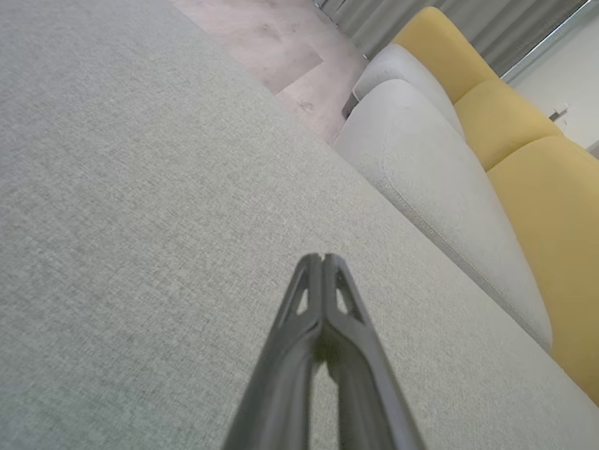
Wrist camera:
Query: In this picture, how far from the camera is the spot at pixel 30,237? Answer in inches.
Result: approximately 5.9 in
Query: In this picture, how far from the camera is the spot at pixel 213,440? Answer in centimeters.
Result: approximately 14.6 cm
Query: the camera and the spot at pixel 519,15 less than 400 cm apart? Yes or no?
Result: yes
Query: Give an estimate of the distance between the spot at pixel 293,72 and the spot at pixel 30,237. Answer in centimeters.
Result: approximately 167.4 cm
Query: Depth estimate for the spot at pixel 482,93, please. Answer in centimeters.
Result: approximately 224.7 cm
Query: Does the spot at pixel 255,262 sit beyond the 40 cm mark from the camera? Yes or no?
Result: no
